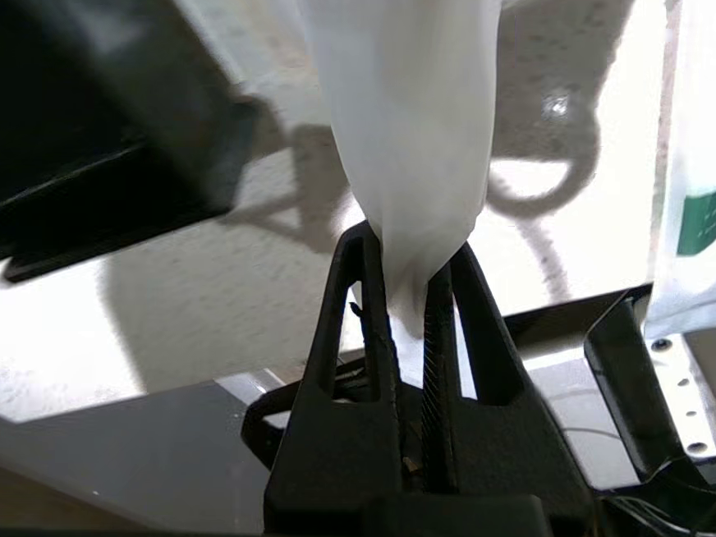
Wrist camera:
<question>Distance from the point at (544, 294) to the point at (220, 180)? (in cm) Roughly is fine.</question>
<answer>about 15 cm</answer>
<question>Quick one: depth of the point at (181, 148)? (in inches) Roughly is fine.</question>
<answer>about 5 in</answer>
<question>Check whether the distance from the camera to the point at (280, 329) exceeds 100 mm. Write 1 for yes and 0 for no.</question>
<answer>1</answer>
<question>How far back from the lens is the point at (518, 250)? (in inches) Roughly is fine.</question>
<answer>about 8 in</answer>
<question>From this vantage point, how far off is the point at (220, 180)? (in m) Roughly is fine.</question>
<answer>about 0.14 m</answer>
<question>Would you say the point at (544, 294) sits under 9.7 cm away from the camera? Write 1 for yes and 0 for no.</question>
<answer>0</answer>
